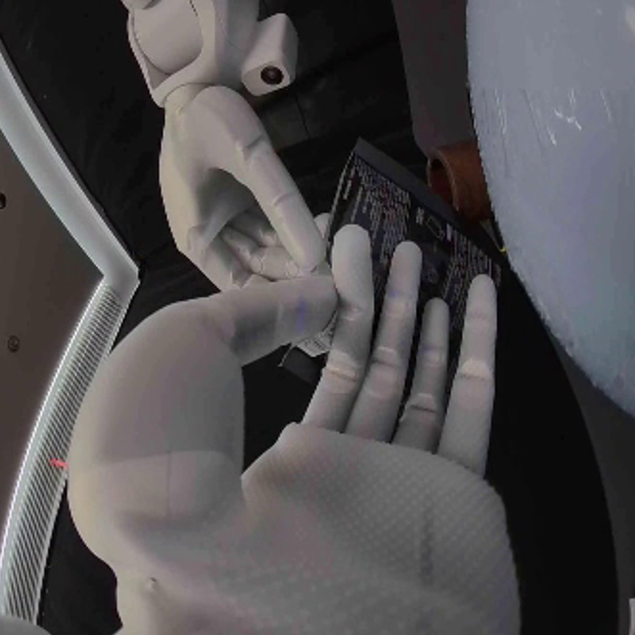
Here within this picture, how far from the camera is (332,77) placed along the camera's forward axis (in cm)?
84.9

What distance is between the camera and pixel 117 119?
840 millimetres

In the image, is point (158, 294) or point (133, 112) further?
point (158, 294)

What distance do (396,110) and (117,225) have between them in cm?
160.6

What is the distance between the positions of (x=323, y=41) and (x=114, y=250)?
1457 mm

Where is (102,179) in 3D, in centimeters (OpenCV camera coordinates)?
(-117.6, -61.7, 103.0)

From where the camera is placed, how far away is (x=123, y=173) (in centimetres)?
102.3

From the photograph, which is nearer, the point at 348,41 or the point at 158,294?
the point at 348,41

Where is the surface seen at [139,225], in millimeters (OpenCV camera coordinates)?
(-1036, -432, 1241)

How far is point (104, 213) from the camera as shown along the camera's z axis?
3.820ft

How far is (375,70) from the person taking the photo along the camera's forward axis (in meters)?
0.828

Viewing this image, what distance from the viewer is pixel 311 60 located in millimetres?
802

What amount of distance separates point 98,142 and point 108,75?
313mm

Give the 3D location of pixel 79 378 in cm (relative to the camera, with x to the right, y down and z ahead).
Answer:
(-119.3, 27.1, 94.5)

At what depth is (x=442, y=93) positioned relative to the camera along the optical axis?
1.307 ft

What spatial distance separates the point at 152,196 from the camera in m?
1.126

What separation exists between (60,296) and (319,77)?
1.479 meters

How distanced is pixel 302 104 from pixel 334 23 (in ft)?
0.963

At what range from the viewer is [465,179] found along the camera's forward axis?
0.252 m

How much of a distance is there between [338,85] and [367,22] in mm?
234
